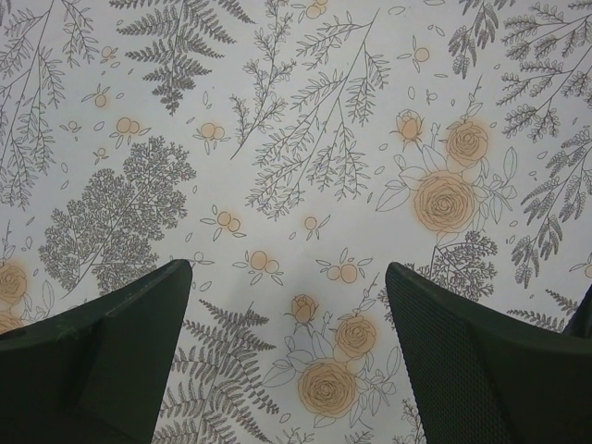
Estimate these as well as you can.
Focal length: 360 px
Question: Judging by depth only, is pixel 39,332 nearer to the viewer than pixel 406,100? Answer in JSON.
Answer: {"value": true}

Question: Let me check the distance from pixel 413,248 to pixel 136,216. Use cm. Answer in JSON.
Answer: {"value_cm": 18.9}

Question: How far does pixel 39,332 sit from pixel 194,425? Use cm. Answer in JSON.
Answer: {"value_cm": 21.4}

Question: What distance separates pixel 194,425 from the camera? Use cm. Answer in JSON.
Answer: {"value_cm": 25.2}

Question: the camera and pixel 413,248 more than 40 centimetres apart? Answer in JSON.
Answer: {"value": false}

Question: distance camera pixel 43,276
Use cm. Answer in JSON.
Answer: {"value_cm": 25.6}

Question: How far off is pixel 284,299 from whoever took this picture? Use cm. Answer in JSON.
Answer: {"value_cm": 24.5}

